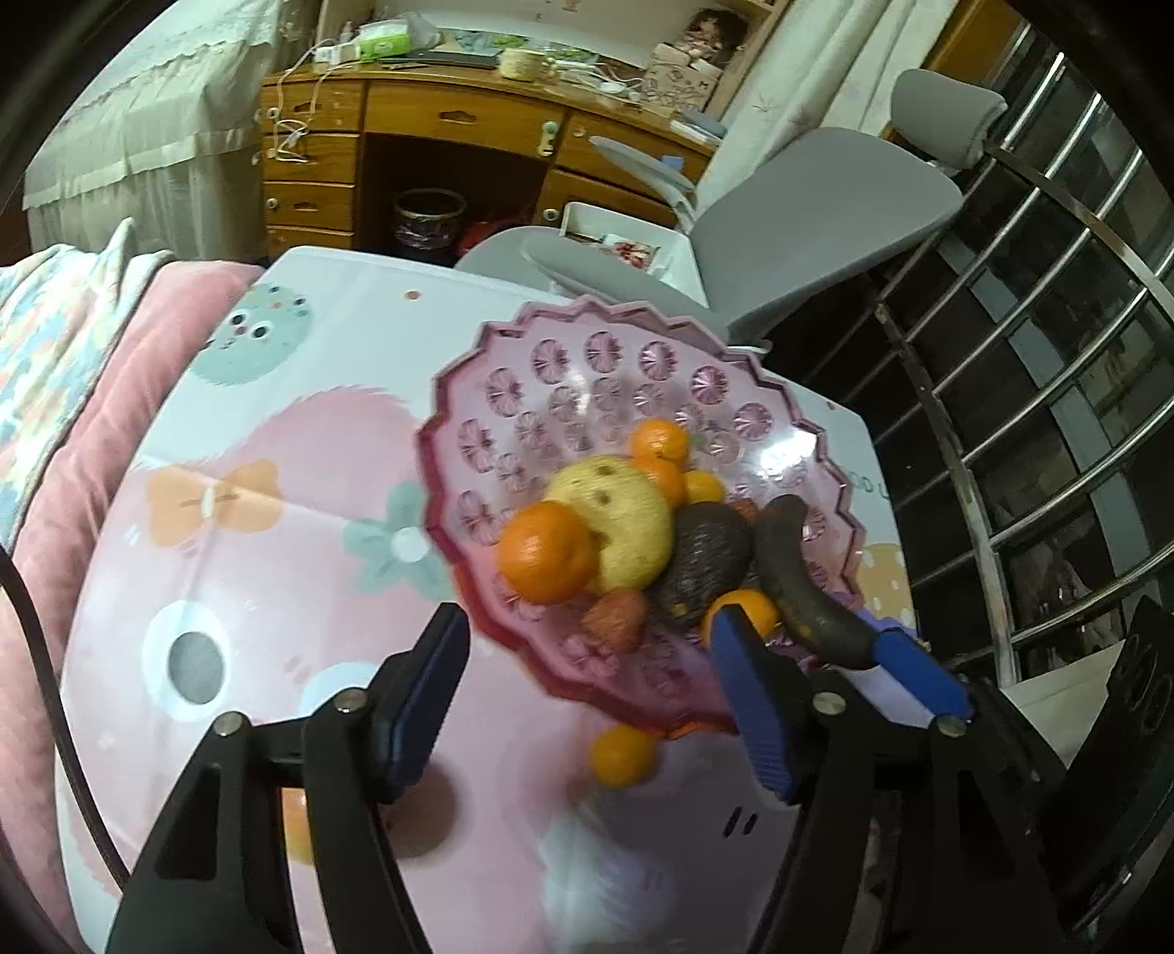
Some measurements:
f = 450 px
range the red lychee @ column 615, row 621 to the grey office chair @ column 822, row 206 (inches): 24
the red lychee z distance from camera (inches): 8
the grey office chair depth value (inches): 18
